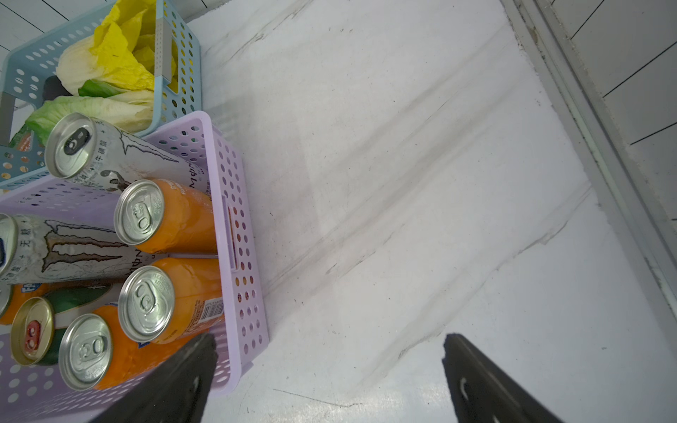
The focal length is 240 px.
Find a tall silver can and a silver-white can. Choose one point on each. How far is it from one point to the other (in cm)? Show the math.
Tall silver can: pixel (50, 250), depth ≈ 20.6 cm
Silver-white can: pixel (95, 154), depth ≈ 19.1 cm
Offset in the image plane ≈ 9.2 cm
Depth offset = 20.6 - 19.1 = 1.5 cm
Straight-line distance = √(offset in the image plane² + depth offset²) = √(9.2² + 1.5²) = 9.3 cm
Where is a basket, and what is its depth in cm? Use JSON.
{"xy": [189, 138], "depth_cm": 27.8}
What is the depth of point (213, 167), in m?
0.235
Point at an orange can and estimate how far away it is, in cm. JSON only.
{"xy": [163, 212], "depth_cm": 19.9}
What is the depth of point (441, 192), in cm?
26.1
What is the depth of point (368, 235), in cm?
27.0
